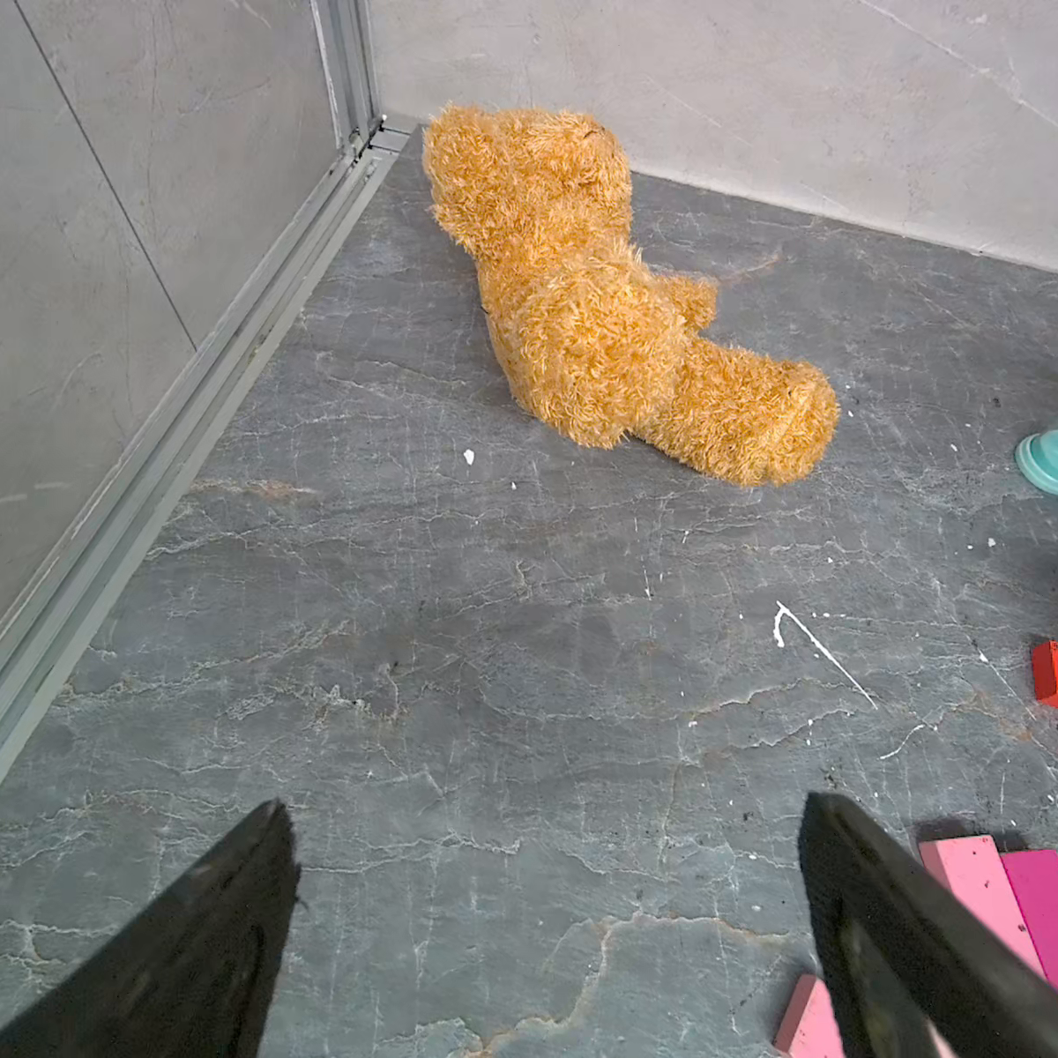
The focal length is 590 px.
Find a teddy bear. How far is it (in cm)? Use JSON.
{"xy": [611, 365], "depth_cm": 22.0}
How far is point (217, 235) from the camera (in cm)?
43.5
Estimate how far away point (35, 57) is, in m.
0.285
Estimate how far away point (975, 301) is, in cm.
47.3
